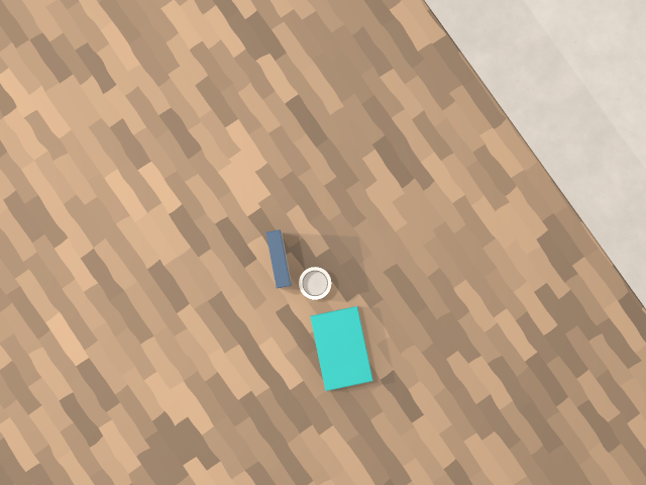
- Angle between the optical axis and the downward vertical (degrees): 4
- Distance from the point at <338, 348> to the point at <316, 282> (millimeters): 64
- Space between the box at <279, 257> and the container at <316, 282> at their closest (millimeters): 7
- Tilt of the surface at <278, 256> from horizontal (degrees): 1
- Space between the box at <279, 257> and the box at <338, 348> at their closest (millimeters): 33
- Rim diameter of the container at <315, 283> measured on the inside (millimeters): 24
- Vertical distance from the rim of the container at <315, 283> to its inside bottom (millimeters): 12
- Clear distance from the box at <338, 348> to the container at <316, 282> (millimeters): 14
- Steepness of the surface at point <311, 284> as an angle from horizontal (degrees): 0
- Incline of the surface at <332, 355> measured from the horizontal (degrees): 0
